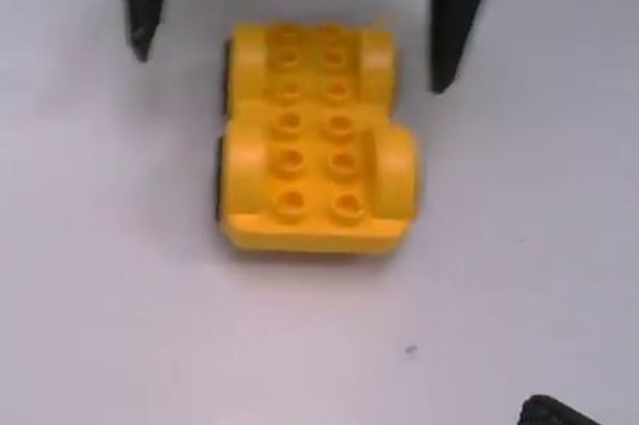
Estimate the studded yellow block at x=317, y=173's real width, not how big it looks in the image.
5.5 cm
